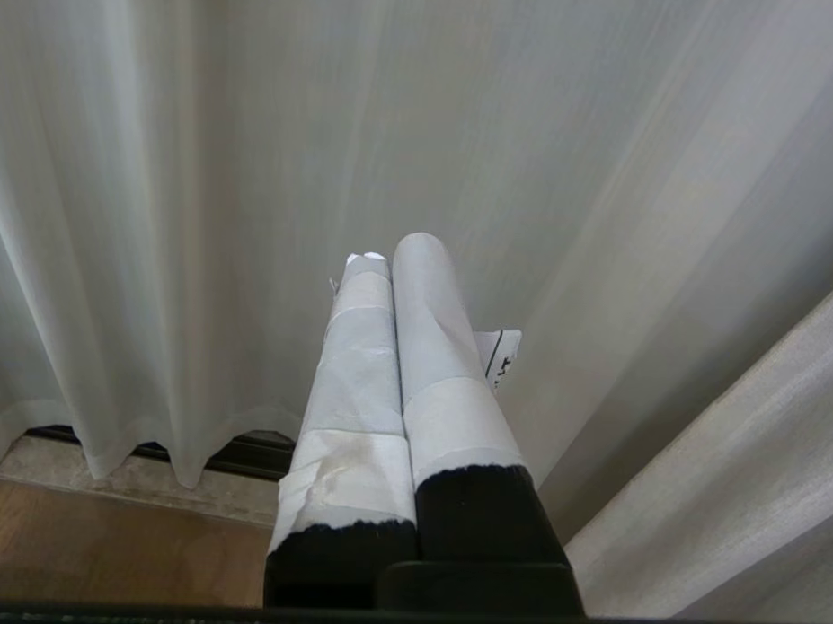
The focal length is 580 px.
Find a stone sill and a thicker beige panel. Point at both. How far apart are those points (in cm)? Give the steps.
Stone sill: pixel (144, 481), depth: about 98.1 cm
Thicker beige panel: pixel (800, 446), depth: about 48.4 cm
Offset across the image: about 74.1 cm
Depth offset = 98.1 - 48.4 = 49.7 cm
Straight-line distance = sqrt(offset across the image^2 + depth offset^2) = sqrt(74.1^2 + 49.7^2) = 89.2 cm
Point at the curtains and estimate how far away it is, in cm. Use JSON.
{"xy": [126, 204], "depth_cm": 57.6}
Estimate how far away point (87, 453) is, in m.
0.918
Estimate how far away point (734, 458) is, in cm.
51.8
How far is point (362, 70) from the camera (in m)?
0.517
